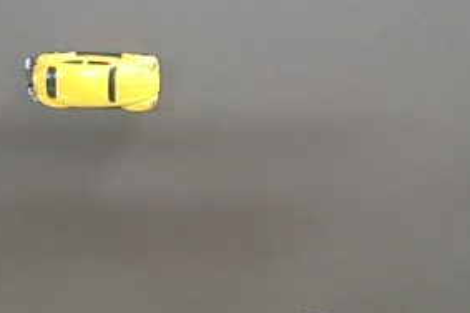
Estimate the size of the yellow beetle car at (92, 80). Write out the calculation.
True span ≈ 11.1 cm
Endpoints: (26, 78), (159, 83)
Span in pixels = √((159 − 26)² + (83 − 78)²) = 133 px
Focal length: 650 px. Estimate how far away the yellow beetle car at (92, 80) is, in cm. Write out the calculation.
Distance = focal length × true span / span in pixels = 650 × 11.1 / 133 = 54.2 cm
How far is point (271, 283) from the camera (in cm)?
58.1
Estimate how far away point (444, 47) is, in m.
0.547
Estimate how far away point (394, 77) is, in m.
0.551
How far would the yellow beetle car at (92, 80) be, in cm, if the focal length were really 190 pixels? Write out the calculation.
Distance = focal length × true span / span in pixels = 190 × 11.1 / 133 = 15.9 cm
